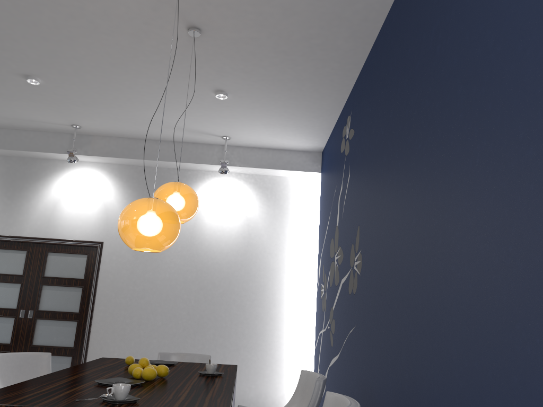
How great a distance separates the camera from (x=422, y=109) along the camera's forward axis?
8.81 ft

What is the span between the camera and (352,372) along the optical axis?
391cm

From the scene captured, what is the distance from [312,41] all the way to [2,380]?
3.62 m

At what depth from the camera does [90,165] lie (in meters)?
6.78

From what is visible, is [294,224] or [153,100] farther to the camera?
[294,224]

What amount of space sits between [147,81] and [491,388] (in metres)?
4.28

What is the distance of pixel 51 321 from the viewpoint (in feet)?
20.7

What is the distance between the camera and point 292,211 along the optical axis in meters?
6.79

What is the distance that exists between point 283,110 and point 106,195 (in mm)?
2956

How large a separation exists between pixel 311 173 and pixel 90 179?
3.15m

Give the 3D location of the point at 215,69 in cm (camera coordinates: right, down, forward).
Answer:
(-55, -130, 458)

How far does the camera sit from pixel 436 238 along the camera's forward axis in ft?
7.72

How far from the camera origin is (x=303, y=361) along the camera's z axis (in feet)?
20.7

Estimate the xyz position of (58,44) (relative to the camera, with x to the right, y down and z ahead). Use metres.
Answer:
(-1.96, -1.46, 4.31)

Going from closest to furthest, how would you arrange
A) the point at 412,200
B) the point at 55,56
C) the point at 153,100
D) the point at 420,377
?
the point at 420,377
the point at 412,200
the point at 55,56
the point at 153,100

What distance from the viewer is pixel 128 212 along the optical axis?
8.58ft

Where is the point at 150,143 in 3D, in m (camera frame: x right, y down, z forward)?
(-1.69, -0.84, 6.59)

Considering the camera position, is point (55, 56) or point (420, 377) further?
point (55, 56)

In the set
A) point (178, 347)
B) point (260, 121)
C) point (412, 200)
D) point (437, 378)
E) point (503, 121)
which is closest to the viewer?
point (503, 121)

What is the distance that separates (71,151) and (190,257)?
82.8 inches

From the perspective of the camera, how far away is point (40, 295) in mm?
6355

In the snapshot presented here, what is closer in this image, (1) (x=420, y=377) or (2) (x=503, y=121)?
(2) (x=503, y=121)

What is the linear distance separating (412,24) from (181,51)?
219 centimetres
